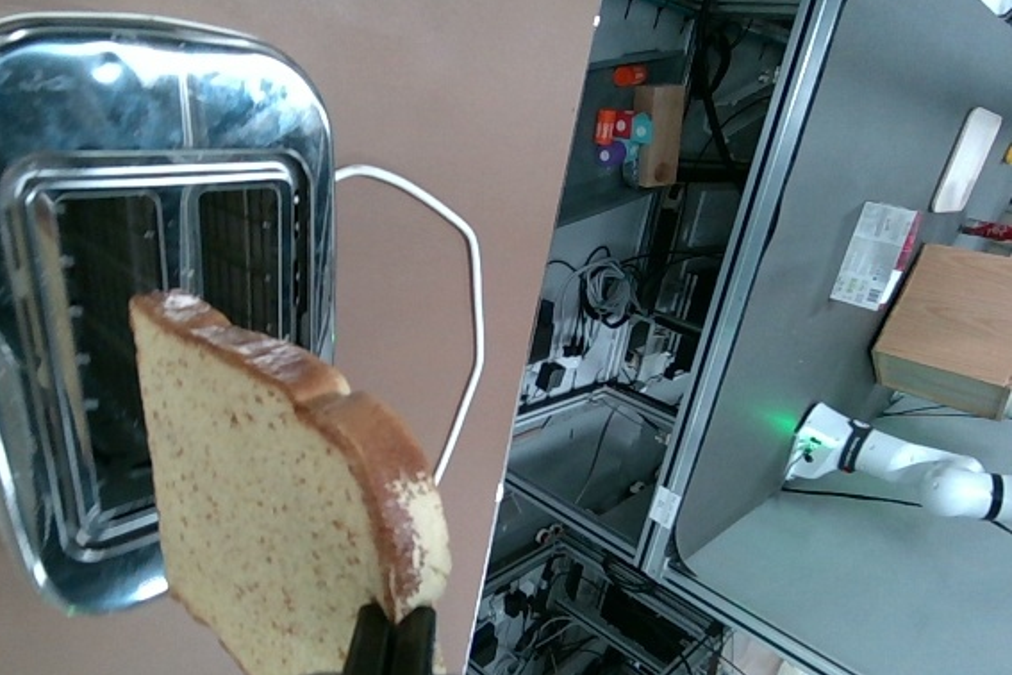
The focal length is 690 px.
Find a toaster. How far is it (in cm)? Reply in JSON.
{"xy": [70, 161], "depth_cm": 23.5}
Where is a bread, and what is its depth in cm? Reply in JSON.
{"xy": [300, 500], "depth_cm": 16.3}
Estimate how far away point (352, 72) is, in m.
0.508
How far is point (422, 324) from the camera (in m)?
0.659
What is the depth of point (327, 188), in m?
0.308
